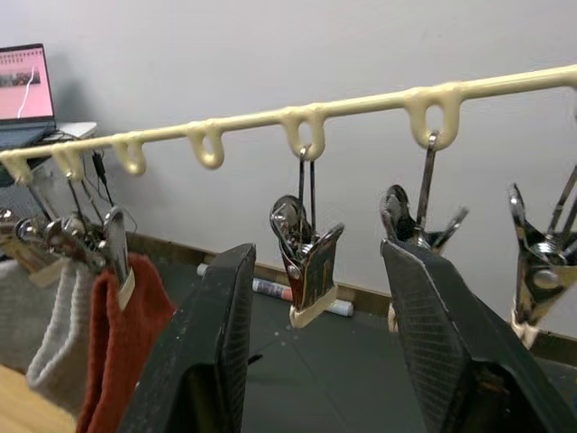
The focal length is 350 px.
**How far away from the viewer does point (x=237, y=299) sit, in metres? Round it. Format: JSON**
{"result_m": 0.07}

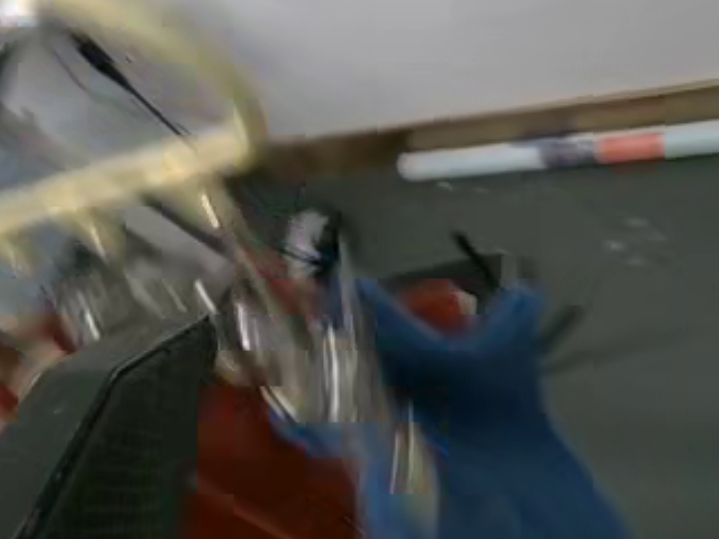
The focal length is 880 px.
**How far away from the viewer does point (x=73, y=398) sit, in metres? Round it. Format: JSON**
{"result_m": 0.08}

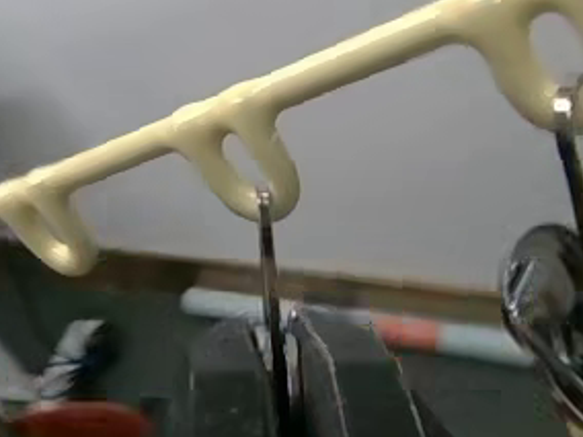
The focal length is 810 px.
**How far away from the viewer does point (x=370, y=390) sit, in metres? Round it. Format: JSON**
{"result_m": 0.08}

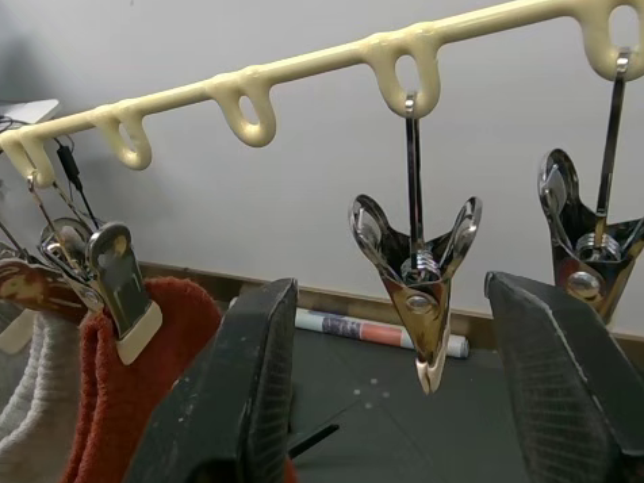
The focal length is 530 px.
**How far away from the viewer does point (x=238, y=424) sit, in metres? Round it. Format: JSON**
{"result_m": 0.06}

